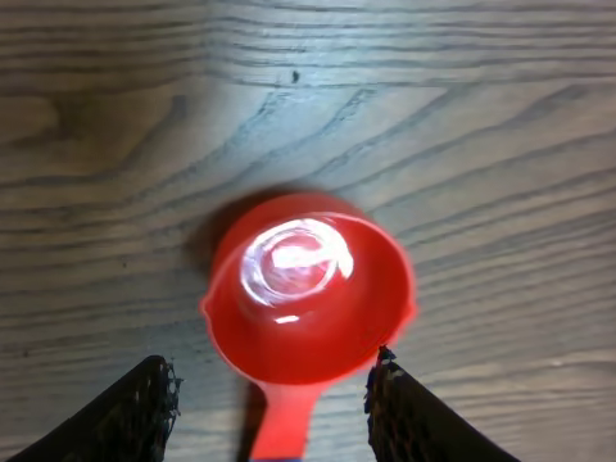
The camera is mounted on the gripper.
Give the depth of the point at <394, 44> relative to the camera. I need it in m. Digits only.
Answer:
0.139
In this picture, how far from the camera is the red scoop at <306, 302> in m? Digits only.
Answer:
0.152
Quick one: depth of the point at <598, 284> in m? Digits only.
Answer:
0.191
Depth to the point at <195, 390>, please. I need it in m. Digits only.
Answer:
0.161
If I'm looking through this camera, how far away is the point at <69, 41> in m? Digits only.
Answer:
0.117
Check whether the distance from the camera to the point at <533, 126> exceeds 0.1 meters. Answer yes or no.
Answer:
Yes.
Find the distance between the point at <32, 348> and the camera. I need it in m. Digits only.
Answer:
0.141
distance the red scoop at <306, 302> and the point at <598, 284>
I need it in m. Digits only.
Answer:
0.133
